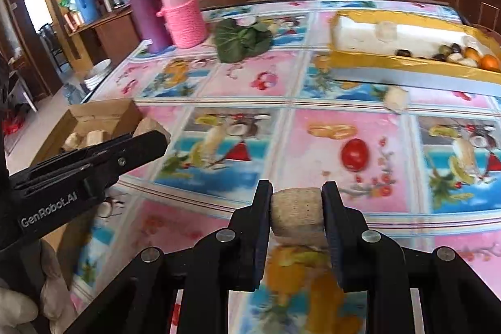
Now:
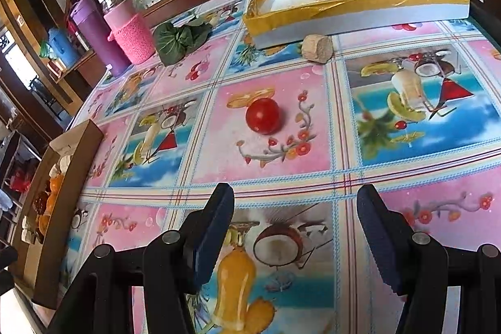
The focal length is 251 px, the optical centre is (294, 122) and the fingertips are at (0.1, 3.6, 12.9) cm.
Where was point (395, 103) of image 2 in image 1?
[455, 166]
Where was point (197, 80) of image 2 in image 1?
[266, 92]
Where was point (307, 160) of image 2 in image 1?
[390, 201]
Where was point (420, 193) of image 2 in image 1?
[468, 239]
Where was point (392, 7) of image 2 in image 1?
[458, 77]
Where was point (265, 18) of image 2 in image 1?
[353, 55]
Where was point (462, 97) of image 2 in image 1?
[500, 171]
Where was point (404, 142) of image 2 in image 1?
[460, 199]
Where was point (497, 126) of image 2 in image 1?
out of view
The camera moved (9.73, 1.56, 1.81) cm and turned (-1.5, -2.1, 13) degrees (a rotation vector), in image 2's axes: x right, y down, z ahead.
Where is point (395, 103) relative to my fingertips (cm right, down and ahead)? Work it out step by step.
In image 1: (455, 166)
Lens distortion: too large to triangulate
Estimated depth: about 19.6 cm
Right of the camera: about 8.4 cm
Down from the camera: about -1.6 cm
From the fingertips = (right, down, depth) - fingertips = (8.4, -1.6, 19.6) - (0.1, 3.6, 12.9) = (8.3, -5.2, 6.7) cm
Between the fingers? no
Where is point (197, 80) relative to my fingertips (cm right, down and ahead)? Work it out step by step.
In image 1: (266, 92)
Lens distortion: too large to triangulate
Estimated depth: about 31.9 cm
Right of the camera: about -13.1 cm
Down from the camera: about -5.7 cm
From the fingertips = (right, down, depth) - fingertips = (-13.1, -5.7, 31.9) - (0.1, 3.6, 12.9) = (-13.2, -9.3, 19.0) cm
Between the fingers? no
